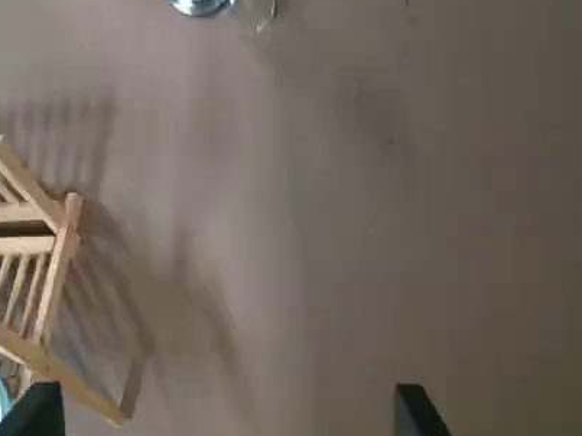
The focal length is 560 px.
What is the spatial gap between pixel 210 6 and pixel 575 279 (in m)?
0.442

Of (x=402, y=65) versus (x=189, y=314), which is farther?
(x=189, y=314)

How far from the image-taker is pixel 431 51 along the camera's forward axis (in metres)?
0.541

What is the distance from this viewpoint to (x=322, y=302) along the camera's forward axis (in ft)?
2.048

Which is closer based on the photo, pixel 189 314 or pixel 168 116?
pixel 168 116

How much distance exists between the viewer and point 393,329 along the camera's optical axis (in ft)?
2.032

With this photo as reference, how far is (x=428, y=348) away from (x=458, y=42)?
32.0cm

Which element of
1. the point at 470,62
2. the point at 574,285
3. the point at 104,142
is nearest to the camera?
the point at 470,62

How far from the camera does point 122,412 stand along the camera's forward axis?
27.22 inches

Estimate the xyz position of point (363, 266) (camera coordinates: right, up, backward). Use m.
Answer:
(0.077, -0.051, -0.606)

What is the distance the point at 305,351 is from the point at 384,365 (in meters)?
0.089

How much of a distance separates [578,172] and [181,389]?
0.498 m

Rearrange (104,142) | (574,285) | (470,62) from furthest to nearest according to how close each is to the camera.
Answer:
(104,142)
(574,285)
(470,62)

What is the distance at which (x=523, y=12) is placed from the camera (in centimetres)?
52.1

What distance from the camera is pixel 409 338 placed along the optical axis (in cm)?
61.9

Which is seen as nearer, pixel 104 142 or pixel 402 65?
pixel 402 65

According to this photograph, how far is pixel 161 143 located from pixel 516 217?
37.8 cm

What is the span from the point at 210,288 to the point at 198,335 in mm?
63

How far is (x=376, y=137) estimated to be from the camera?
57.0 cm

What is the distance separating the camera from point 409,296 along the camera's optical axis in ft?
1.992

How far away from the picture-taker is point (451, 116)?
554 millimetres

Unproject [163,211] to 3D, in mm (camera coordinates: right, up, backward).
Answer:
(-144, 8, -626)

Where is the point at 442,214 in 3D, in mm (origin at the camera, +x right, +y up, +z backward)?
(154, 4, -579)
